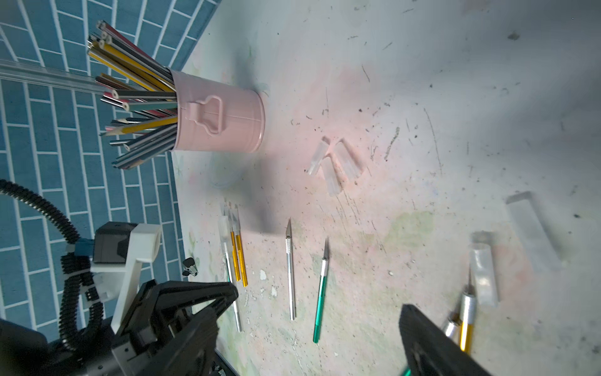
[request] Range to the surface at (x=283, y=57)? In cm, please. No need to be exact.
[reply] Approximately 28 cm.
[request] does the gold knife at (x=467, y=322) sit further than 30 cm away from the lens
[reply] Nope.
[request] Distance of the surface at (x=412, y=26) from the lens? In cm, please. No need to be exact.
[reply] It's roughly 17 cm from the lens.
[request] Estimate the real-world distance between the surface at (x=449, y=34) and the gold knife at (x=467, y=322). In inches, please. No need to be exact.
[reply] Close to 8 in.
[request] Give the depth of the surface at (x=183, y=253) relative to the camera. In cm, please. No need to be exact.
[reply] Close to 75 cm.
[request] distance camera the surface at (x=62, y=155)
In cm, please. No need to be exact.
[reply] Around 56 cm.
